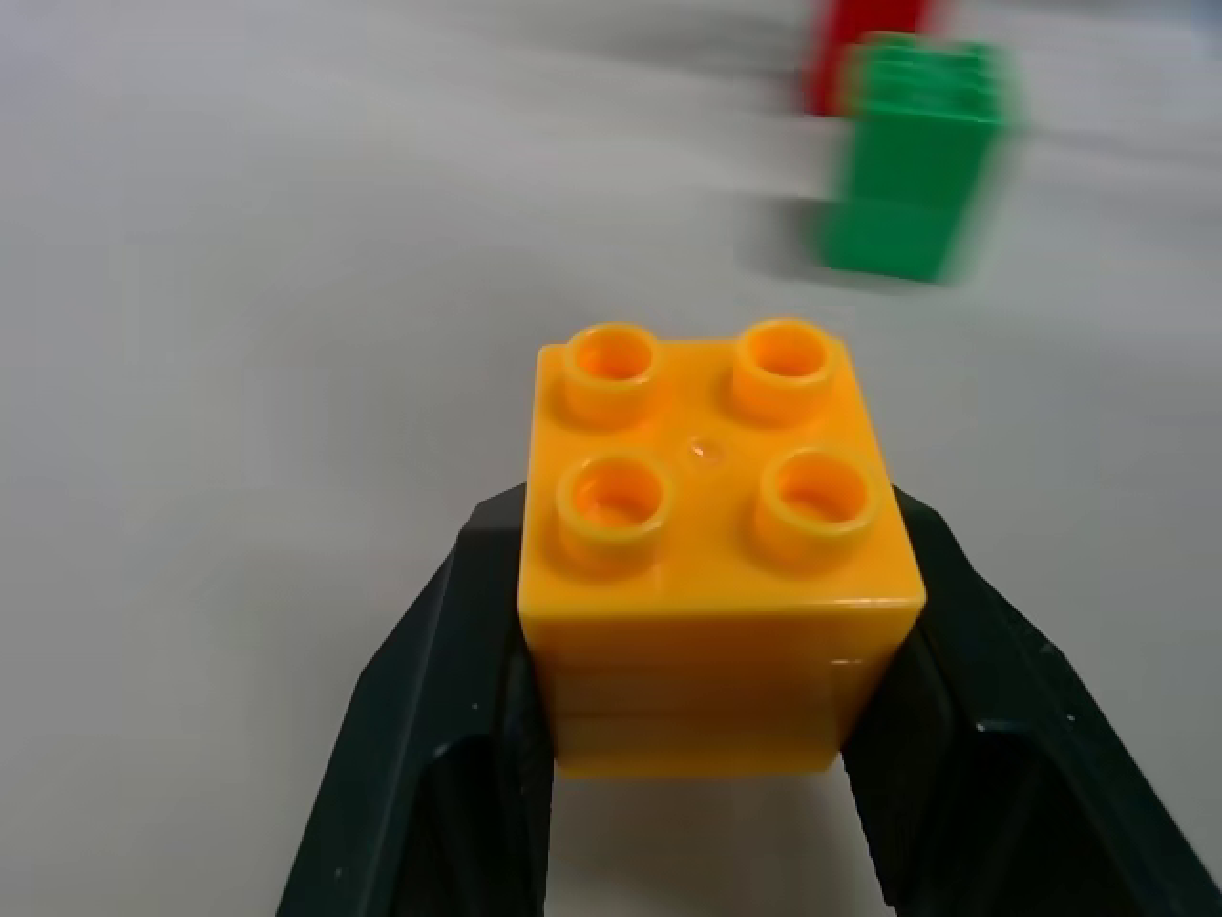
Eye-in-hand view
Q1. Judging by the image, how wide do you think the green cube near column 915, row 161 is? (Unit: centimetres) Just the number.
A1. 2.8

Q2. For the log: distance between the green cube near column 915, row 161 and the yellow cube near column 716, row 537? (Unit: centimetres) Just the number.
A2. 12.2

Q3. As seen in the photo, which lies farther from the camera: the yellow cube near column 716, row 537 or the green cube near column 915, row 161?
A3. green cube

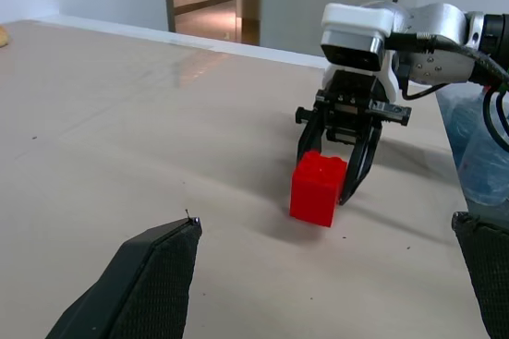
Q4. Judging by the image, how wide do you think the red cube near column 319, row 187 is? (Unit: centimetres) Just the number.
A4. 3.4

